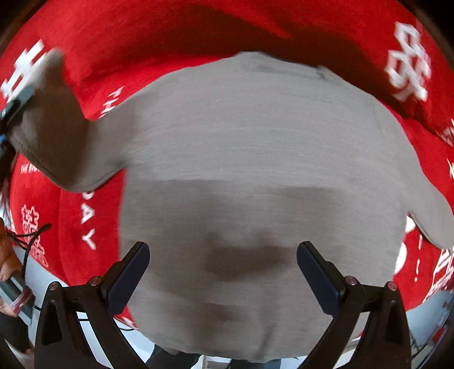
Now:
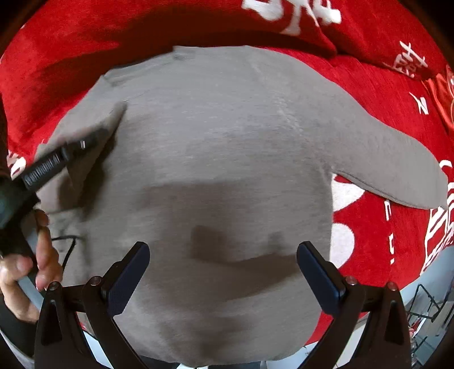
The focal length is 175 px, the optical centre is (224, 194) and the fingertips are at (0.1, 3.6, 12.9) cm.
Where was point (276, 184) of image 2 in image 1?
[373, 204]
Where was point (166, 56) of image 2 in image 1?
[311, 70]
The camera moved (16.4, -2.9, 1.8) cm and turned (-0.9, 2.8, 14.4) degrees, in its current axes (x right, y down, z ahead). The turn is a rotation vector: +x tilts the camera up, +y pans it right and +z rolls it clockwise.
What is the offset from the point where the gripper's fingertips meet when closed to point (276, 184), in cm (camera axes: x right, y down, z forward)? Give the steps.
In image 1: (373, 204)
Lens distortion: too large to triangulate
Depth ≈ 15.5 cm
Right of the camera = (x - centre x) * depth / focal length = (276 - 224) * 15.5 / 175 = 4.6 cm
Down from the camera = (y - centre y) * depth / focal length = (184 - 194) * 15.5 / 175 = -0.9 cm
Offset = (right, down, depth) - fingertips = (4.6, -0.9, 15.5) - (0.1, 3.6, 12.9) = (4.5, -4.5, 2.6) cm
Between the fingers? no
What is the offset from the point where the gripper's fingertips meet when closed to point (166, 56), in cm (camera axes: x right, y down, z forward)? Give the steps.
In image 1: (311, 70)
Lens distortion: too large to triangulate
Depth ≈ 18.7 cm
Right of the camera ≈ -8.7 cm
Down from the camera ≈ -20.2 cm
Offset = (right, down, depth) - fingertips = (-8.7, -20.2, 18.7) - (0.1, 3.6, 12.9) = (-8.8, -23.8, 5.8) cm
Between the fingers? no
